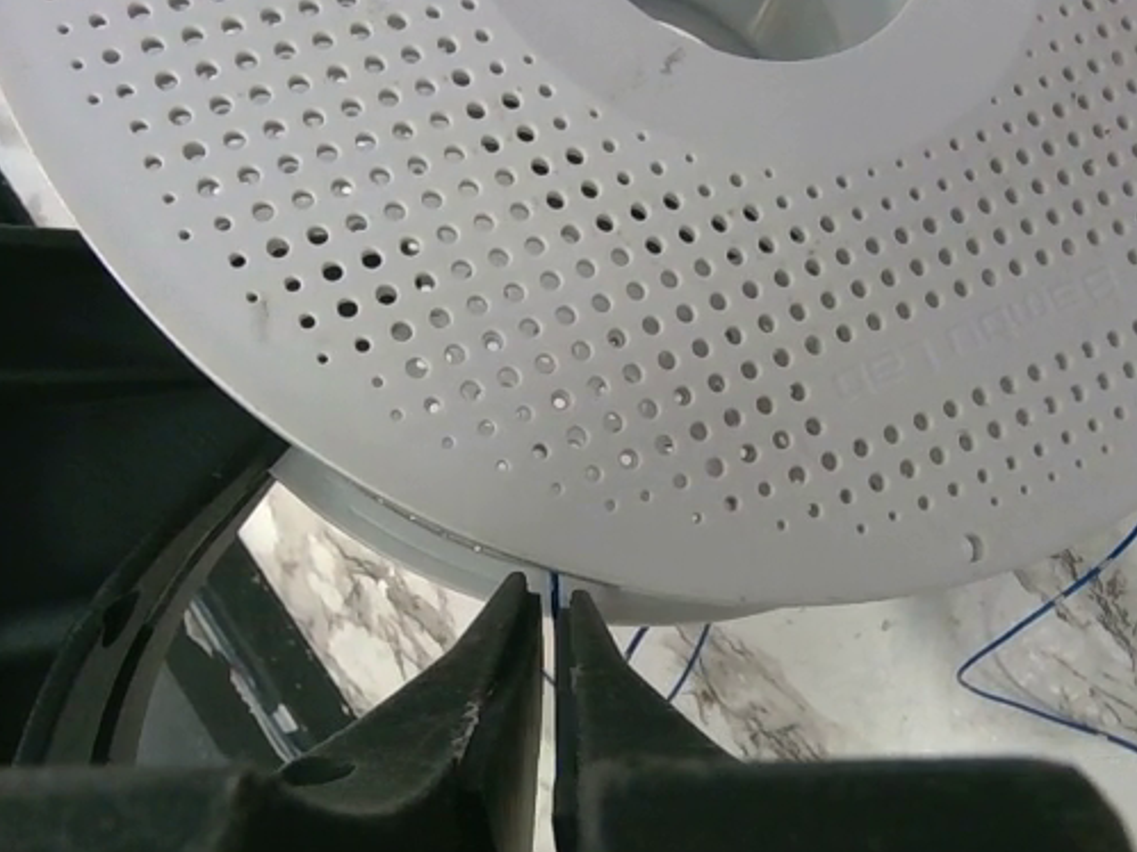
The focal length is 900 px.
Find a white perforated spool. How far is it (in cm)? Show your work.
Location: (655, 313)
Edge pixels: (632, 5), (632, 591)
Span in pixels = 591 - 5 = 586 px
Actual span: about 7.3 cm
Distance = focal length * actual span / span in pixels = 900 * 7.3 / 586 = 11.2 cm
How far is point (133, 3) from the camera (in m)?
0.100
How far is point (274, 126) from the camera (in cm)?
10.2
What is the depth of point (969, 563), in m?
0.108
